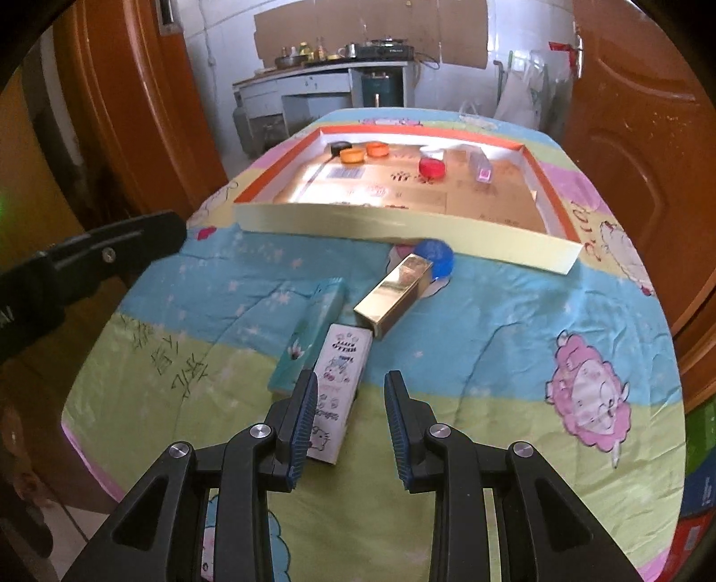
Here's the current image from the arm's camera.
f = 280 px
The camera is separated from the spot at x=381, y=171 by 28.6 cm.
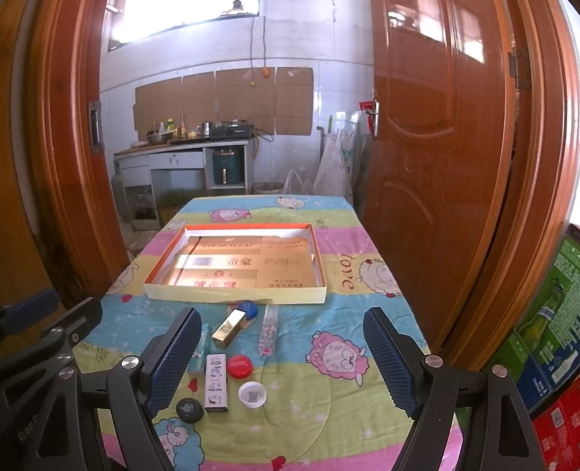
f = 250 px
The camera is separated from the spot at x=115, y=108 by 193.8 cm.
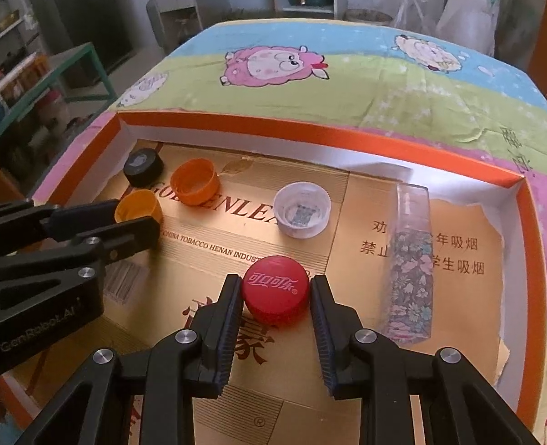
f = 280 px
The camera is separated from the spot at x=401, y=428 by 4.4 cm.
